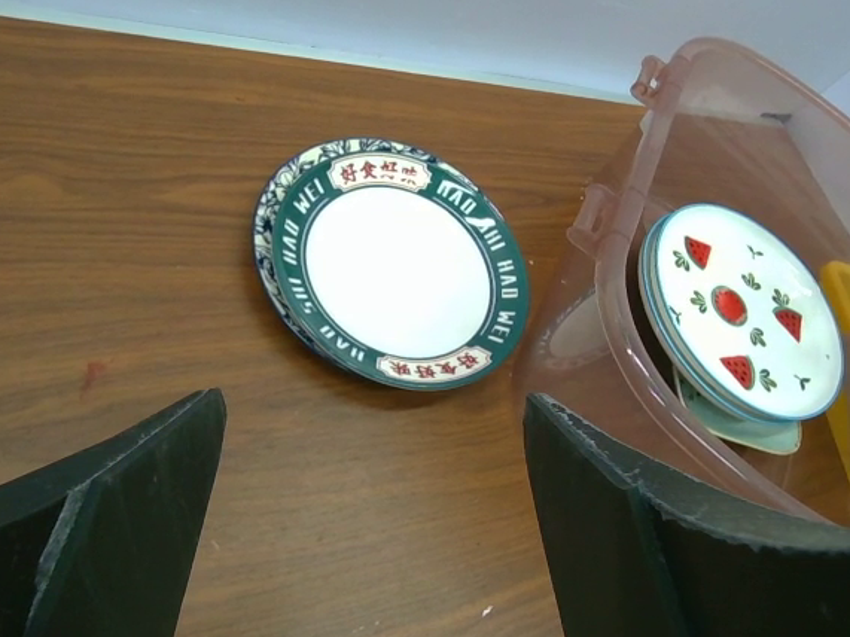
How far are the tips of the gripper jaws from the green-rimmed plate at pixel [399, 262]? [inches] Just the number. 12.2
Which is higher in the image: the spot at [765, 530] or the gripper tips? the gripper tips
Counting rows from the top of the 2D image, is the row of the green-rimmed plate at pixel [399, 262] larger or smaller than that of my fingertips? smaller
